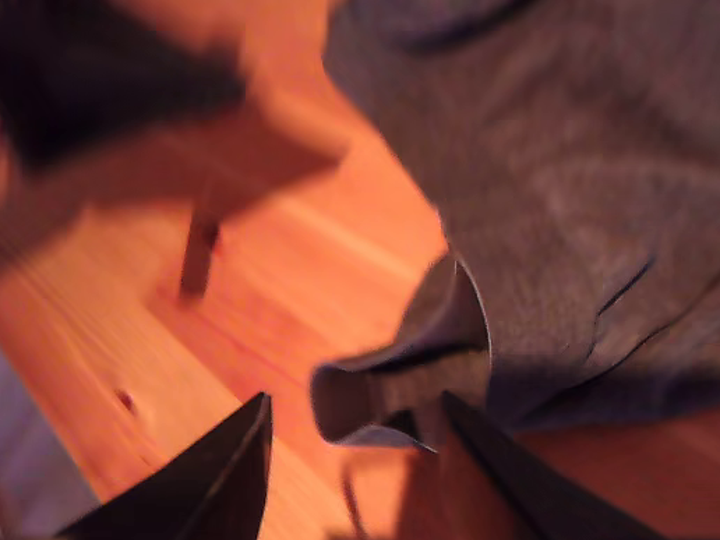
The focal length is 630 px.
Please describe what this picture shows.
A crumpled piece of dark greyish-brown fabric lies on an orange-toned wooden surface, with two dark gripper fingers at the bottom edge and a blurry dark shape at the upper left.
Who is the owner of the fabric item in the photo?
The photo cannot show this.
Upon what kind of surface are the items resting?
A wooden surface.
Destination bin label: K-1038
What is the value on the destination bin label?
K-1038
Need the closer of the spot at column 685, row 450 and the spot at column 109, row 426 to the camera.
spot at column 685, row 450
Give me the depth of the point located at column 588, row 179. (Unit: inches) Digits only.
9
